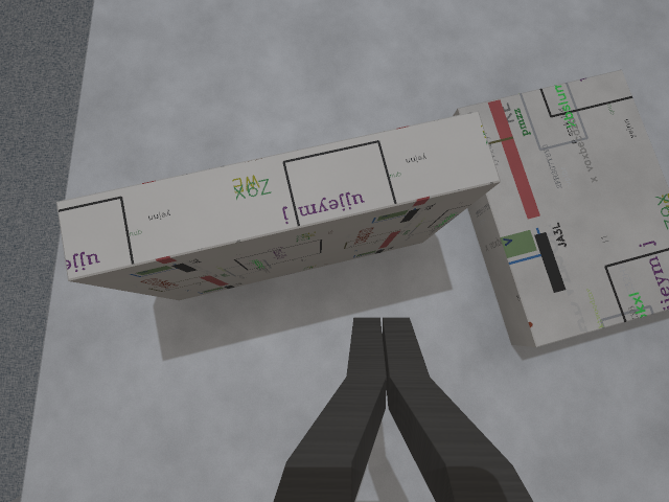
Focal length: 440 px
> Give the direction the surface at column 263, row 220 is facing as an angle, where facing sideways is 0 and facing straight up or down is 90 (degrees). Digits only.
90
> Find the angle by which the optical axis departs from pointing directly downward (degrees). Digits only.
10
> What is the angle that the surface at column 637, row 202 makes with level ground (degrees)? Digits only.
0
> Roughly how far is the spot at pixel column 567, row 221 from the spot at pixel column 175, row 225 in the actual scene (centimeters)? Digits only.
28.0
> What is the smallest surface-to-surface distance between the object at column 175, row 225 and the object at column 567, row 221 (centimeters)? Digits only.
4.5
